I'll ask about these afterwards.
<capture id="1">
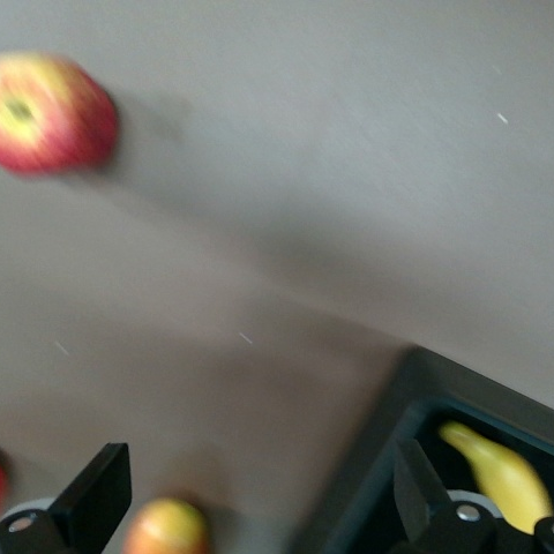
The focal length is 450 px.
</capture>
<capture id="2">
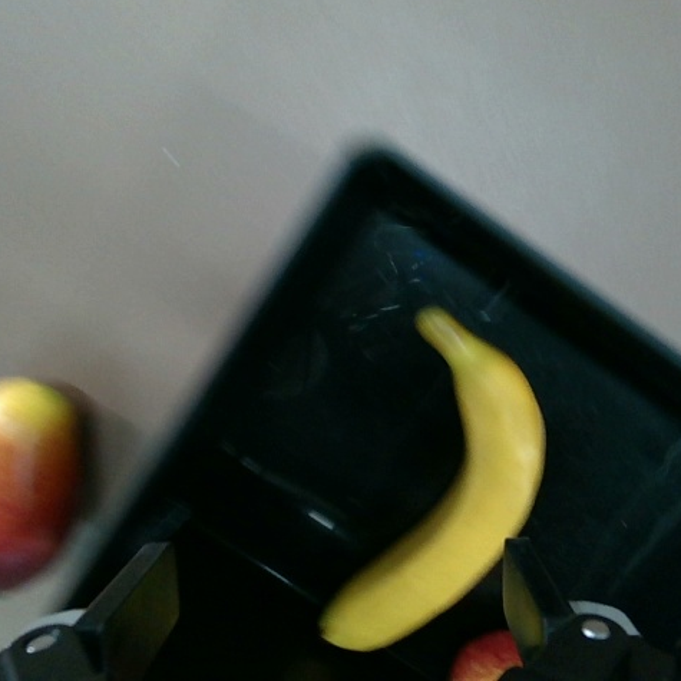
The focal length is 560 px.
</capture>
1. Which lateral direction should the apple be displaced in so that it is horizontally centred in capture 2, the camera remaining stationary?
Left
